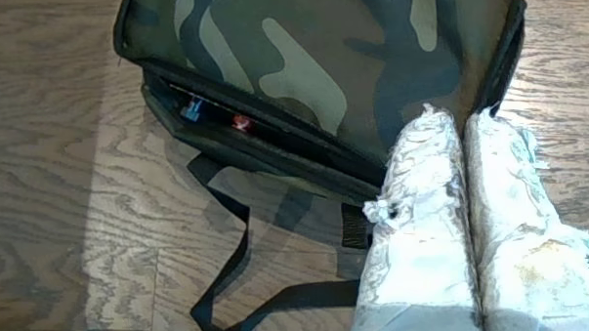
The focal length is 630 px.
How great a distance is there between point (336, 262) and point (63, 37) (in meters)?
0.393

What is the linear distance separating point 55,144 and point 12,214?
84 mm

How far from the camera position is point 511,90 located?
64.9cm

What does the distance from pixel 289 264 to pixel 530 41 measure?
34.9 centimetres

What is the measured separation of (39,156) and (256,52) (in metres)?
0.328

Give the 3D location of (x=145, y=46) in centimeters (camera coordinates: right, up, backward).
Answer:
(-11.9, 9.7, -55.0)

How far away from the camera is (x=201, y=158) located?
573mm

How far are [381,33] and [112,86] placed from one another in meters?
0.348

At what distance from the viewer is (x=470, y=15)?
0.492m

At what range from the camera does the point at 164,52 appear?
1.784 feet

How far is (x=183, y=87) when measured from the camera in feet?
1.819

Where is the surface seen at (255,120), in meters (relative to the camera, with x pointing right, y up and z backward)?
(-0.030, 0.037, -0.542)

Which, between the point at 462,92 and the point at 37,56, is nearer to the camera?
the point at 462,92

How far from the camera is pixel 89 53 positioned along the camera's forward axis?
746 millimetres

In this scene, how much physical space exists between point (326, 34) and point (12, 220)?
1.361 ft

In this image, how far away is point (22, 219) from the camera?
0.723 metres

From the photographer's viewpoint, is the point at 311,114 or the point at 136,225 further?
the point at 136,225

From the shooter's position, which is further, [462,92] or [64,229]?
[64,229]

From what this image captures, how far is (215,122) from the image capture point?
566mm

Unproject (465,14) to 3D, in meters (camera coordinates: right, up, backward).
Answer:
(0.136, 0.121, -0.493)

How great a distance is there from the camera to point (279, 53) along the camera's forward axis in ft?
1.700
